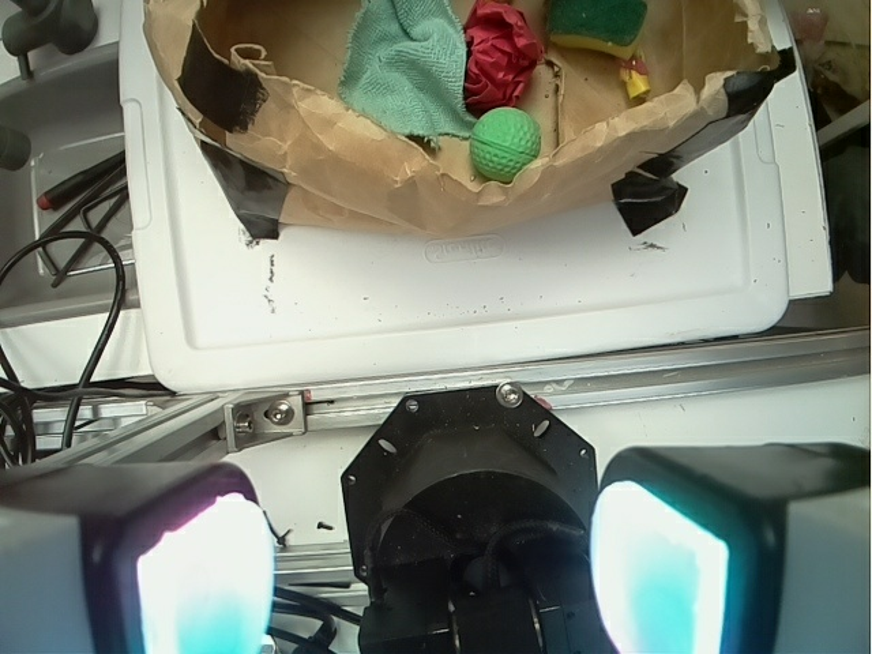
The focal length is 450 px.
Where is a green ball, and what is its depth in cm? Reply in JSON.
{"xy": [507, 136], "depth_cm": 24.5}
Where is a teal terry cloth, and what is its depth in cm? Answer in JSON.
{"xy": [403, 74], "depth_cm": 26.2}
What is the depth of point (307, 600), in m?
0.274
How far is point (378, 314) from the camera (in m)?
0.282
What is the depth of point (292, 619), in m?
0.277
